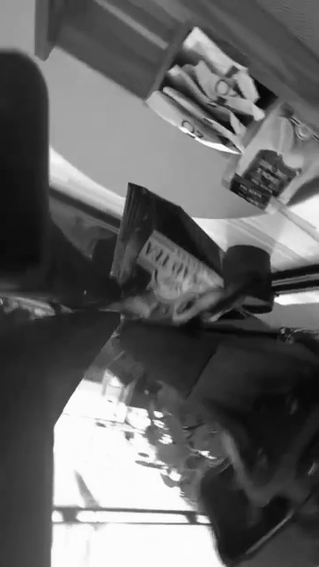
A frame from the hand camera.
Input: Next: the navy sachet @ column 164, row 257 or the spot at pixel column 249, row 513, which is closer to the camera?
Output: It's the navy sachet @ column 164, row 257.
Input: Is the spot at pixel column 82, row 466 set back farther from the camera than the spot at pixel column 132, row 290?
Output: Yes
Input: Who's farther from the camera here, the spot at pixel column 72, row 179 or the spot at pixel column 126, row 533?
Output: The spot at pixel column 126, row 533 is further away.
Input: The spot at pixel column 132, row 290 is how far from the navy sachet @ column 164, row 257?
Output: About 1.8 cm.
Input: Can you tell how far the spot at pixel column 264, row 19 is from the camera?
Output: Close to 19.0 cm.
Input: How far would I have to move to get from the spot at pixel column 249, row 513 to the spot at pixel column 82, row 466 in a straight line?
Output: I'd say 327.3 cm.
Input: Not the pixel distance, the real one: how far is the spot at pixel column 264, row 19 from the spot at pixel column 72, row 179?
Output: Close to 33.4 cm.
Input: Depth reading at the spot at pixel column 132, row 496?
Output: 282.6 cm or so.
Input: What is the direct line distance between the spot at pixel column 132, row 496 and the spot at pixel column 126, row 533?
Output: Just about 28.1 cm.
